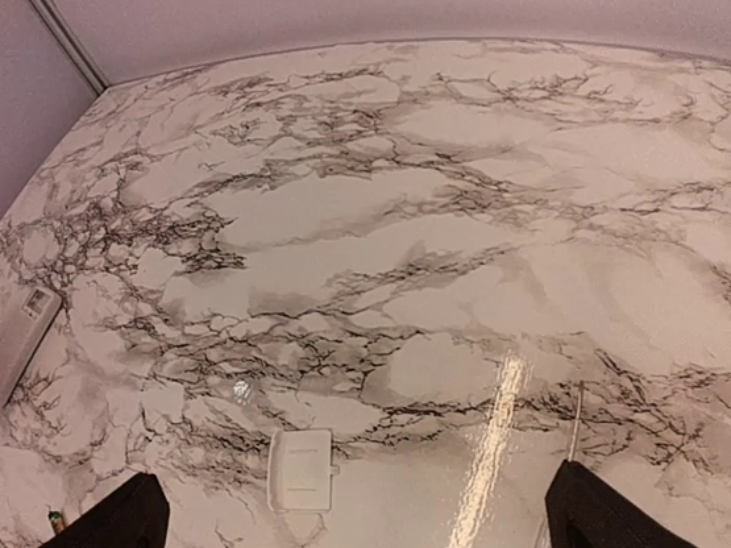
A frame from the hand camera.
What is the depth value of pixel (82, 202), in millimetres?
490
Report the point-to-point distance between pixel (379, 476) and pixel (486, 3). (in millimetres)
471
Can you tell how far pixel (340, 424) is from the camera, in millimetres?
253
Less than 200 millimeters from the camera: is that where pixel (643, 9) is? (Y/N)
N
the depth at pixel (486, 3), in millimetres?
430
